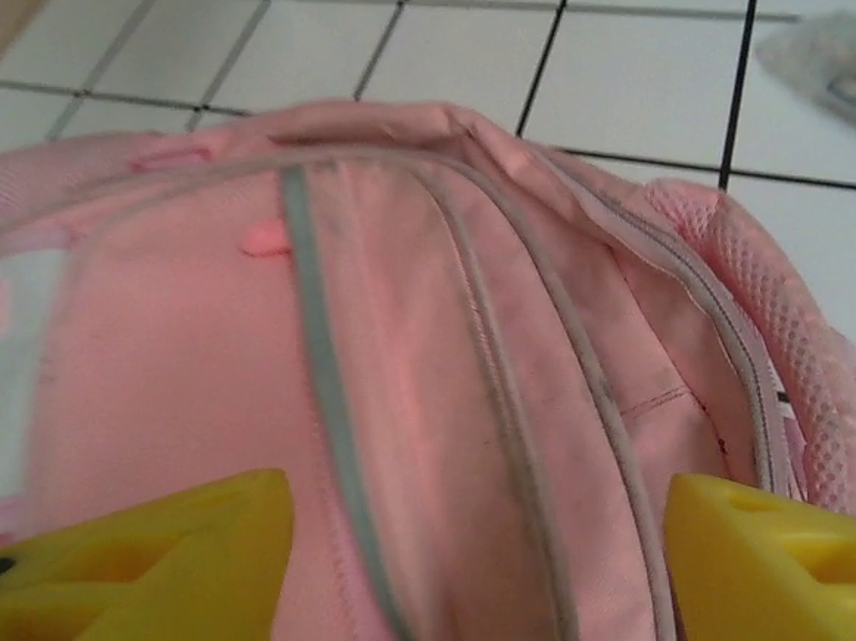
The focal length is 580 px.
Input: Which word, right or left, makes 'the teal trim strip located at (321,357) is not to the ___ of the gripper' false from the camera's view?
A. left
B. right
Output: A. left
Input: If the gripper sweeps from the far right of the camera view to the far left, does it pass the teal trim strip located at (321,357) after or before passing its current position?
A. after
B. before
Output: A. after
